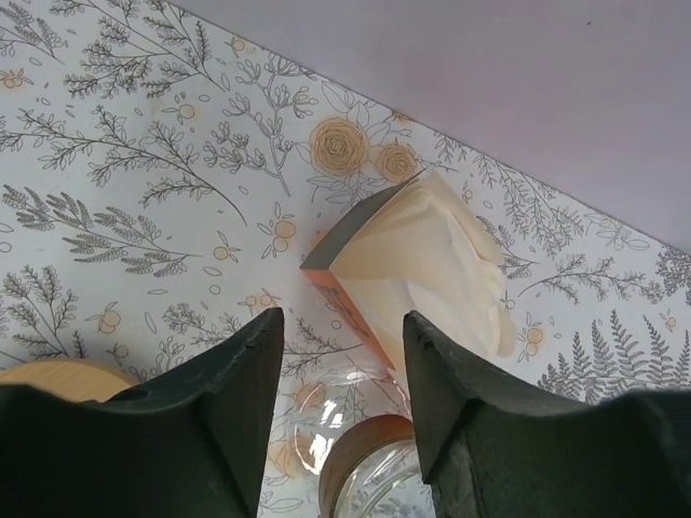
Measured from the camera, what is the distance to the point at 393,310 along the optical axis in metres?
0.15

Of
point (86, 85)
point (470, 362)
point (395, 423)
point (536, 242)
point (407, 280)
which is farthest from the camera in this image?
point (536, 242)

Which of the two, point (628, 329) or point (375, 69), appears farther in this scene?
point (628, 329)

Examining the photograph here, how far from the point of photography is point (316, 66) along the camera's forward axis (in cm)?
26.9

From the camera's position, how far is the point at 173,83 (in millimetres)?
257

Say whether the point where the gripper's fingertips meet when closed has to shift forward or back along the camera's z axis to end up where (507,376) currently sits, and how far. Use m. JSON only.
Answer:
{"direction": "back", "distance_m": 0.062}

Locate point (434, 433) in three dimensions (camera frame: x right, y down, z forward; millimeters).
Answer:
(20, 38, 94)

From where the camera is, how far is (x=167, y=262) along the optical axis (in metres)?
0.25

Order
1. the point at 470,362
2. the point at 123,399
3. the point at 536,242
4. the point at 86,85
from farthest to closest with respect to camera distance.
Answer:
the point at 536,242 > the point at 86,85 > the point at 470,362 > the point at 123,399

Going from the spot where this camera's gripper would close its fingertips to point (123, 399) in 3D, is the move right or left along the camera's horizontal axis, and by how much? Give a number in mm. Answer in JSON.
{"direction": "left", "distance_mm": 34}

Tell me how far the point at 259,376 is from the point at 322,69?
223 mm

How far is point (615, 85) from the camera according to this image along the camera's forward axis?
0.627 feet

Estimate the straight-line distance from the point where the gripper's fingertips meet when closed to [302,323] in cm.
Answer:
12.4

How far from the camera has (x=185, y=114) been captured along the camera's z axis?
0.26 meters

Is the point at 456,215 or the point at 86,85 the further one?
the point at 86,85

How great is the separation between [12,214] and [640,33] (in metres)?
0.32

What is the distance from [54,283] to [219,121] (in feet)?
0.45

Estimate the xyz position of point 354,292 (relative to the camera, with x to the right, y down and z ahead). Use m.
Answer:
(0.003, 0.011, 0.148)

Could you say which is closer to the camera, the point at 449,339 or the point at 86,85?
the point at 449,339

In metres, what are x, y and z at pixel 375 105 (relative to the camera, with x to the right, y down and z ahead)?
(0.019, -0.107, 0.285)

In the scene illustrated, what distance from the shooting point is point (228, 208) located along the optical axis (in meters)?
0.26

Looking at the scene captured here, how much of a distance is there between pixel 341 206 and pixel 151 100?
13.3cm

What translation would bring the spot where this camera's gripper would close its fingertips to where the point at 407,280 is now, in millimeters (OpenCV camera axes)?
(24, -13, 3)

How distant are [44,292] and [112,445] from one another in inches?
9.52

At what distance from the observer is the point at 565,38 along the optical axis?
17.6 cm

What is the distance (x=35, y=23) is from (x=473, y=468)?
317mm

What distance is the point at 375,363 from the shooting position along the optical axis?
279mm
